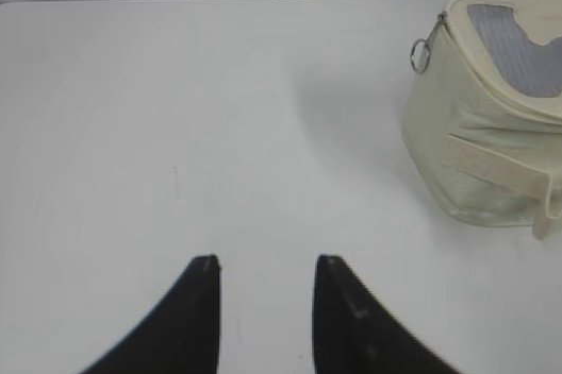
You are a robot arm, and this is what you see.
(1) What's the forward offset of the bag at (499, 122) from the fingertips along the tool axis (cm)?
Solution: About 27.9cm.
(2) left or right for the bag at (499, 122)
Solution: Right.
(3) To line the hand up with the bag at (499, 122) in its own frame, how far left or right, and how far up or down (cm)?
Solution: Right: 18.0cm; down: 4.8cm.
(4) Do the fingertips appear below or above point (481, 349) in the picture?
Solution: Above.
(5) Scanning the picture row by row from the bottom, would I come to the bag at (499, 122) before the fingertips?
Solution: No.
